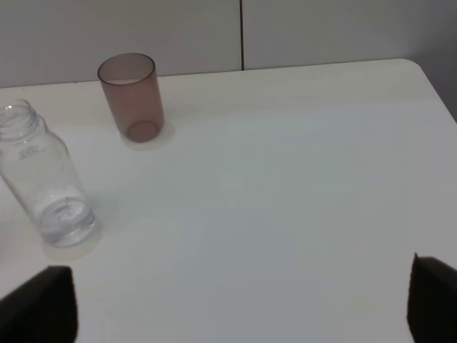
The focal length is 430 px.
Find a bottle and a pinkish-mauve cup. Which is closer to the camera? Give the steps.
Bottle: pixel (45, 186), depth ≈ 40.4 cm
Pinkish-mauve cup: pixel (132, 96), depth ≈ 53.4 cm
Comparison: 40.4 < 53.4
Answer: bottle
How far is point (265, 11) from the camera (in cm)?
63.8
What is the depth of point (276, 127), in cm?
59.2
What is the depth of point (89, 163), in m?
0.563
